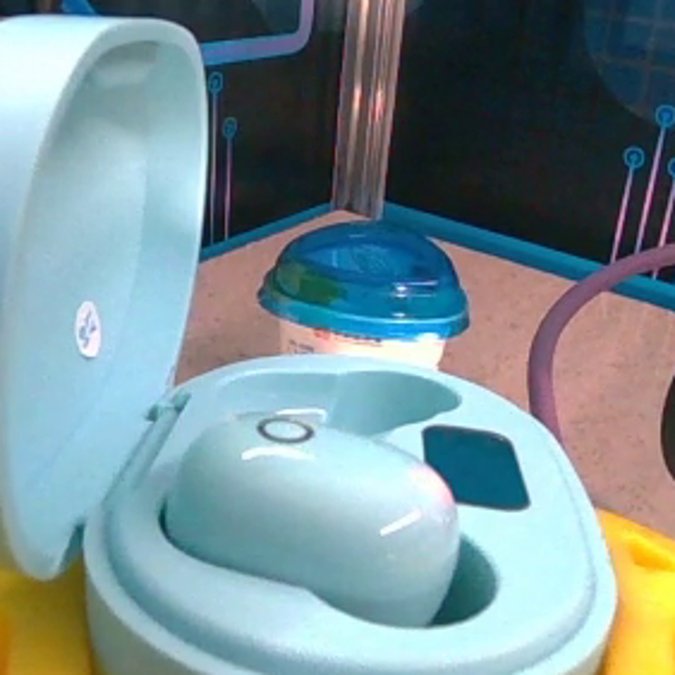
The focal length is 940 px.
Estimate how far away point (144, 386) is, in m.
0.09
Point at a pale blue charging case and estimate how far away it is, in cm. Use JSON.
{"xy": [80, 242], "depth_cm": 7.6}
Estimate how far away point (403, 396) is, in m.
0.09
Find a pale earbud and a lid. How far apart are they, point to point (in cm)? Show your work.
Pale earbud: at (333, 513), depth ≈ 6.0 cm
Lid: at (41, 341), depth ≈ 6.7 cm
Offset across the image ≈ 2.3 cm
Depth offset = 6.7 − 6.0 = 0.7 cm
Distance = √(offset across the image² + depth offset²) = √(2.3² + 0.7²) = 2.4 cm
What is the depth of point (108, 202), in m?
0.08
